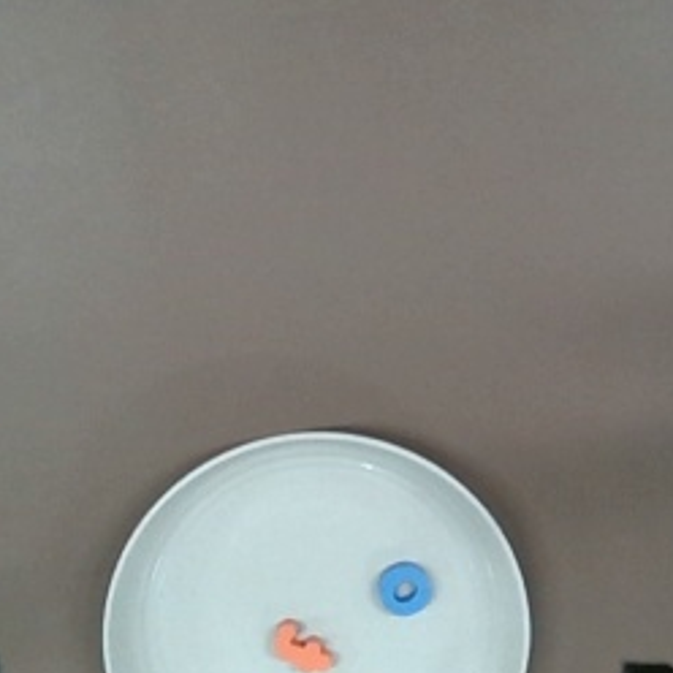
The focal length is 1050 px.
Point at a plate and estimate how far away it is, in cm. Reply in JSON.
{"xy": [318, 598], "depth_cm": 50.7}
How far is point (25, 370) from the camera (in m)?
0.492
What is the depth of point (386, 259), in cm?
49.3
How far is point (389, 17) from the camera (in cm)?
48.0
